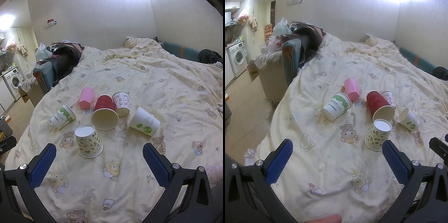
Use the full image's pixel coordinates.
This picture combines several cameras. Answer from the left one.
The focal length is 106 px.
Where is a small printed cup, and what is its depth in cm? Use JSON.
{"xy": [122, 103], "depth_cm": 35.8}
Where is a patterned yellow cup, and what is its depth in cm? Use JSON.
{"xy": [88, 140], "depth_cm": 24.5}
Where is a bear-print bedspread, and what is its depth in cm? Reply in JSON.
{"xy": [163, 86], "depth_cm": 45.8}
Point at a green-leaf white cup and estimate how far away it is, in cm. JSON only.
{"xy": [63, 116], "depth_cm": 36.0}
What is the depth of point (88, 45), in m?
1.417
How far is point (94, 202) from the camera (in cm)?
16.9
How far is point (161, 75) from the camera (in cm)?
54.8
